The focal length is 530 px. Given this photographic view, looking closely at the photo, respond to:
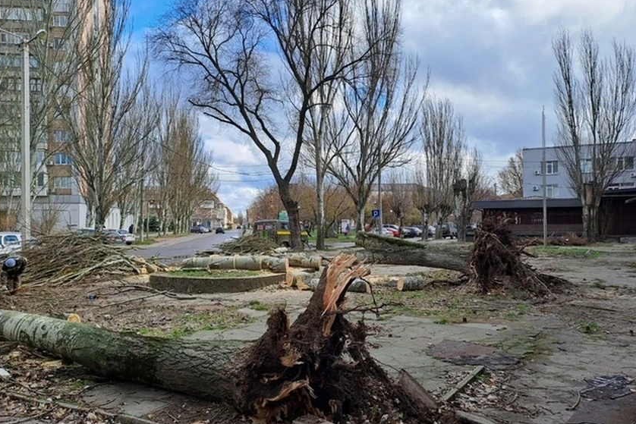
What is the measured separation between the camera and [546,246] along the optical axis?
109 ft

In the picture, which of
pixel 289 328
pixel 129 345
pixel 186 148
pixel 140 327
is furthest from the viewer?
pixel 186 148

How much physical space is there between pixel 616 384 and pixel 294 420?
3386 mm

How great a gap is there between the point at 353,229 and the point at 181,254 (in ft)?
165

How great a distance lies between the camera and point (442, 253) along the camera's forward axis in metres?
13.3

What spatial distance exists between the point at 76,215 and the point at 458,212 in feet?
115

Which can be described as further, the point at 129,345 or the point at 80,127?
the point at 80,127

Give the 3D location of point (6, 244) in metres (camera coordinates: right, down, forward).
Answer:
(-10.09, 1.06, 17.09)

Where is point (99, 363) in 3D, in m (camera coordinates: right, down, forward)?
(-2.16, 1.51, 5.25)

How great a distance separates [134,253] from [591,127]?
3040cm

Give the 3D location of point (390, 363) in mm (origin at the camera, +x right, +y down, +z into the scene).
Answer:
(812, 1703, 6001)

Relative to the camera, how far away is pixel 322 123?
30505mm

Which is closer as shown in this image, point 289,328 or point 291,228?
point 289,328

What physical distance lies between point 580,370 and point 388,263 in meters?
8.44

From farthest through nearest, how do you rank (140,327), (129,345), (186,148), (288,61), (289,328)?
(186,148) → (288,61) → (140,327) → (129,345) → (289,328)

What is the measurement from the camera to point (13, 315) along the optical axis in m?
6.40

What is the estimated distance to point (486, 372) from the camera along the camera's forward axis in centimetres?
562

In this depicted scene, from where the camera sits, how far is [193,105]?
92.1 ft

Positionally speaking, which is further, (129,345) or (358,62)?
(358,62)

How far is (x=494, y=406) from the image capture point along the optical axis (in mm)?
4659

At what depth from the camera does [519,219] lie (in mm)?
41516

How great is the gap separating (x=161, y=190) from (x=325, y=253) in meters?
33.8

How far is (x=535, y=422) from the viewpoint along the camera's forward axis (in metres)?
4.27
